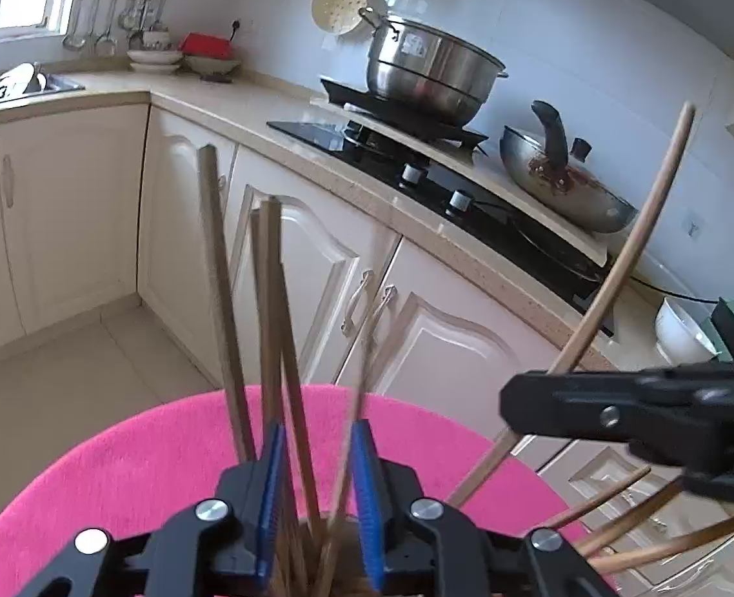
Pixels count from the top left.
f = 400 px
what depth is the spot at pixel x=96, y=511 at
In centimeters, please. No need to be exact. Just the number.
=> 19
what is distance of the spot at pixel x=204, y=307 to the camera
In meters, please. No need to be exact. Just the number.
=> 1.00
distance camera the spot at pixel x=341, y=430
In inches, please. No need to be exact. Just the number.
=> 13
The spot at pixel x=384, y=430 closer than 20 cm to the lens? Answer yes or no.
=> no
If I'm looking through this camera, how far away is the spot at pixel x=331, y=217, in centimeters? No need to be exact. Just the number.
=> 67
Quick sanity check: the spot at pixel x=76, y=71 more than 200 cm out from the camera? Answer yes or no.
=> no
